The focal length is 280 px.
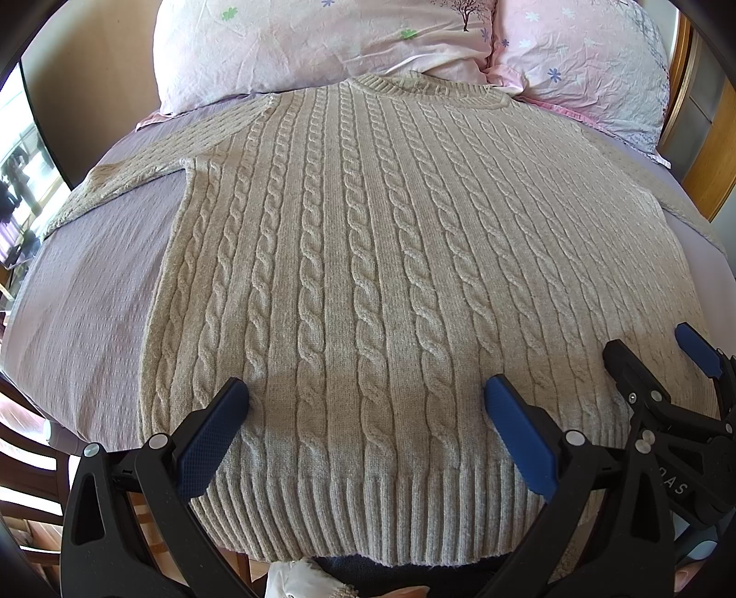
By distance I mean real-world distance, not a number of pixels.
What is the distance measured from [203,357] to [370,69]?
0.434 metres

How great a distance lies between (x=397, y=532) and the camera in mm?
83

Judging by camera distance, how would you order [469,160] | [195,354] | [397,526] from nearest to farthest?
[397,526] → [195,354] → [469,160]

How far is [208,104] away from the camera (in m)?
0.346

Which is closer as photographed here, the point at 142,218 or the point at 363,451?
the point at 363,451

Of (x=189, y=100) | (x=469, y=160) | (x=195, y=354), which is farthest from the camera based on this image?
(x=189, y=100)

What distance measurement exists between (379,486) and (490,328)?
8.2cm

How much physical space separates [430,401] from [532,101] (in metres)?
0.540

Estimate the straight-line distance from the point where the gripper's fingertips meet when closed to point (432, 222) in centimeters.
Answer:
8.6

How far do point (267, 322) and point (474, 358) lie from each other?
3.64 inches

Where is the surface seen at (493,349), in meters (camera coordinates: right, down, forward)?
(0.055, 0.022, 0.115)

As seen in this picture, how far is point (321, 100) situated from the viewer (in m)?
0.231

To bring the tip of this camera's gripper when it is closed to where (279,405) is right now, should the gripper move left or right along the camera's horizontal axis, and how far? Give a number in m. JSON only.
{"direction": "left", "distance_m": 0.035}

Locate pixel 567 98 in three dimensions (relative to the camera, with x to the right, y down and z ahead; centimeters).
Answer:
(37.0, -37.0, 32.0)

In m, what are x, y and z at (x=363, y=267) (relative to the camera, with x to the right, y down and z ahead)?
(-0.001, -0.015, 0.135)

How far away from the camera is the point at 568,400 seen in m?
0.101

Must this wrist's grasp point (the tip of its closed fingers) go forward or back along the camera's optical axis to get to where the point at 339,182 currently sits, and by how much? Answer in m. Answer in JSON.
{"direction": "forward", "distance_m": 0.033}

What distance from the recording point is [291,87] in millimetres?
340

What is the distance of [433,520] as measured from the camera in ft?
0.276

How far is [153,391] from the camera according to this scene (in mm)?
106

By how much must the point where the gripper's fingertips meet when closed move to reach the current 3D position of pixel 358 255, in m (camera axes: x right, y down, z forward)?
(-0.004, -0.056, 0.008)

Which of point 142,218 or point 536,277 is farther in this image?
point 142,218

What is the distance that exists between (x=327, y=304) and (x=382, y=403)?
0.049m

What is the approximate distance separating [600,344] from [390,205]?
0.142m

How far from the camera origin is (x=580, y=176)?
186 millimetres

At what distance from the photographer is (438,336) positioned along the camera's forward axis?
0.386 feet
